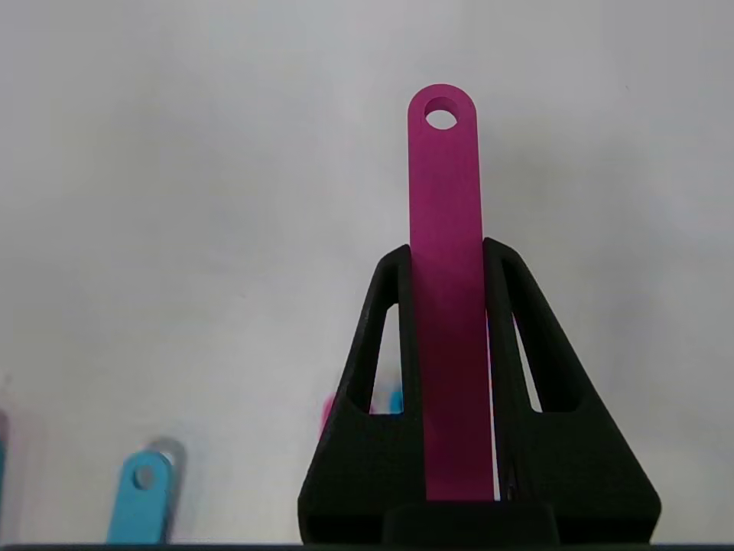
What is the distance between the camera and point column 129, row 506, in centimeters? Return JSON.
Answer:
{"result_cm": 19.9}
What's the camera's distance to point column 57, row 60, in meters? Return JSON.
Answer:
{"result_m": 0.260}
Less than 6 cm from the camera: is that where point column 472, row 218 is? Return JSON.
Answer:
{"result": false}
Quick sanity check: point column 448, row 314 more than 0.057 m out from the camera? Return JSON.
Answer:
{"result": true}
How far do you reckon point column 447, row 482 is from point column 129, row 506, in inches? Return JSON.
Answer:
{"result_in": 5.7}
